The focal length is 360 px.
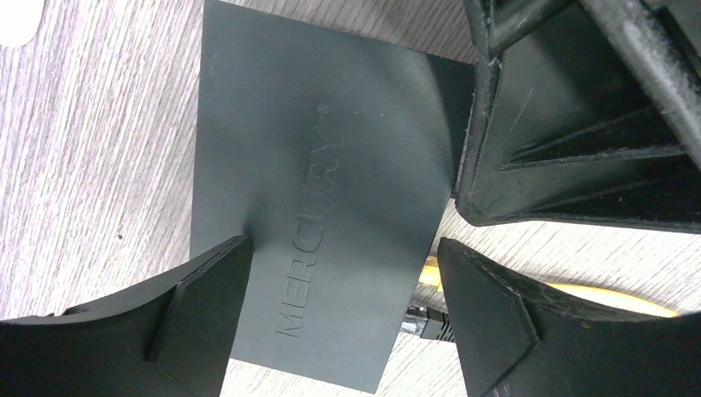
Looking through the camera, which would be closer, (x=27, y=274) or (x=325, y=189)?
(x=325, y=189)

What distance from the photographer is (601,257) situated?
0.167 m

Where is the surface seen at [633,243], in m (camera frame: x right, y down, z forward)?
(0.130, 0.020, 0.163)

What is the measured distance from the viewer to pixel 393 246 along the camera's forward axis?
0.146 m

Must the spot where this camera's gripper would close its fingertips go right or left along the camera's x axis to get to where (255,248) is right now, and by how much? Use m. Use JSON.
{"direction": "left", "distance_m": 0.037}

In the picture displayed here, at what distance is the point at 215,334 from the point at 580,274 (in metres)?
0.165

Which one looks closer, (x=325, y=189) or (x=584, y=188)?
(x=584, y=188)

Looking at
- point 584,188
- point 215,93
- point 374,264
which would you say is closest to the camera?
point 584,188

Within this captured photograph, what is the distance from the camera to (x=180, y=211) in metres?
0.176

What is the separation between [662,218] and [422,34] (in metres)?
0.098

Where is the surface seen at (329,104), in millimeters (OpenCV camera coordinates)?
(-7, -33, 125)

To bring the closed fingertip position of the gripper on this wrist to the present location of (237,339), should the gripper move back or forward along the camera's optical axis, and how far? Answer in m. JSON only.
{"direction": "forward", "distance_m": 0.022}

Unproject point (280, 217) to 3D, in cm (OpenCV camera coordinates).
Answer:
(-2.8, 0.8, 14.4)

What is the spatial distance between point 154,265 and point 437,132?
16.2 cm

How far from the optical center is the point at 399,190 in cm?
13.6

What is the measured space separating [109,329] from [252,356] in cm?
12.6

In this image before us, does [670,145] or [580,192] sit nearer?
[670,145]

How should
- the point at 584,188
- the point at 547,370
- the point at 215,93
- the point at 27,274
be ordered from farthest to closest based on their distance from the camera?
1. the point at 27,274
2. the point at 215,93
3. the point at 584,188
4. the point at 547,370

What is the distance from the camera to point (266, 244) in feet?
0.490

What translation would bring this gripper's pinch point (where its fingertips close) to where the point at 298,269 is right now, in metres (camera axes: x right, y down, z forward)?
(-0.019, 0.012, 0.004)

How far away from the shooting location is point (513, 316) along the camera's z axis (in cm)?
7.9

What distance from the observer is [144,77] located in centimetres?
15.2

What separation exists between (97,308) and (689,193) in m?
0.132

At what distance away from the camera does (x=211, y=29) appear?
119 millimetres

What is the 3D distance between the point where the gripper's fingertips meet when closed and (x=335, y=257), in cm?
0.7

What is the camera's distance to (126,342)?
0.218 ft

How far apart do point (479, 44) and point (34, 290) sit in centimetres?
26.2
